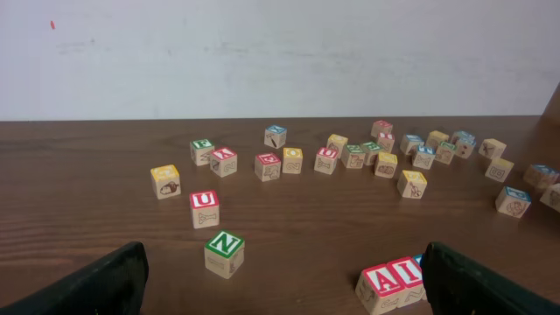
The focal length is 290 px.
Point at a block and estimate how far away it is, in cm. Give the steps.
Position in the image: (224, 248)
Edges: (214, 272), (233, 234)
Apparent span = sqrt((233 - 214)^2 + (272 - 234)^2) = 42 px
True span ≈ 4.0 cm
Depth = focal length * true span / apparent span = 290 * 4.0 / 42 = 27.6 cm
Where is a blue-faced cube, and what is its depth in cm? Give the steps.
Position in the image: (275, 132)
Edges: (273, 147), (277, 125)
Apparent span = sqrt((277 - 273)^2 + (147 - 125)^2) = 22 px
True span ≈ 4.0 cm
Depth = focal length * true span / apparent span = 290 * 4.0 / 22 = 52.7 cm
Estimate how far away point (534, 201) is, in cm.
44.9
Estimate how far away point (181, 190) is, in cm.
38.9
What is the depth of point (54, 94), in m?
0.510
